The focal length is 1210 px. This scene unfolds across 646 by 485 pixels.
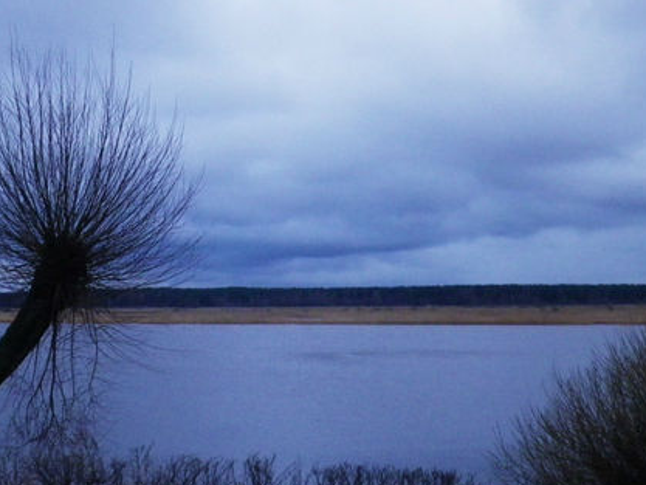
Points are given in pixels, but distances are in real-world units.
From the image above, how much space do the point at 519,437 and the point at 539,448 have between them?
120 cm

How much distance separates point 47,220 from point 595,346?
288 inches

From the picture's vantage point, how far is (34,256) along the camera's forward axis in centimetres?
1546

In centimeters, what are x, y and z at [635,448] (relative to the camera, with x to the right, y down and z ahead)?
(235, 154, 949)

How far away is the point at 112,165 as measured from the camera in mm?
15748

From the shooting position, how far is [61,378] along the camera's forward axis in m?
17.5

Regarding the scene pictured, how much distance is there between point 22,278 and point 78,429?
3687 mm

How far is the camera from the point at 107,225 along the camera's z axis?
51.3 ft

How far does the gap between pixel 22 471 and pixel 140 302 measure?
282 cm

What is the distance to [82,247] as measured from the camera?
15.4m

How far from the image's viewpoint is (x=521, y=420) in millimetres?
12505

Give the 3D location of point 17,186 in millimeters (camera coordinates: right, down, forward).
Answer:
(-4000, -723, 15628)

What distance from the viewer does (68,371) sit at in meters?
17.5

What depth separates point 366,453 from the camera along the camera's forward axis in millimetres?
25247

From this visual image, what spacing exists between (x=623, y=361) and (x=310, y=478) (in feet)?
21.7

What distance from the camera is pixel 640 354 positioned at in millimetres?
10071

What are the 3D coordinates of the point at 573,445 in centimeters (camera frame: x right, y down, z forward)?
(201, 163, 1010)

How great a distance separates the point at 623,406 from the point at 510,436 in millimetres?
12059
